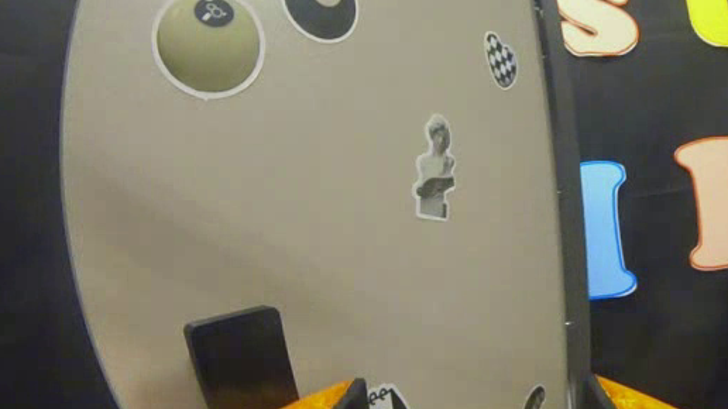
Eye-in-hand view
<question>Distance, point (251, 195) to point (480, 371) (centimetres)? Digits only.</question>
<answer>20</answer>
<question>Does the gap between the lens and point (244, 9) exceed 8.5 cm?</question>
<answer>yes</answer>
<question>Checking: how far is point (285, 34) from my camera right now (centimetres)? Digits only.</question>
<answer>19</answer>
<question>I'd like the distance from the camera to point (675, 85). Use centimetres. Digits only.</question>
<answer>76</answer>
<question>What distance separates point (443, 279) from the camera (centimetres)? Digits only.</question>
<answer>26</answer>
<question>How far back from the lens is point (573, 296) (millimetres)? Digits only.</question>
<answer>367</answer>
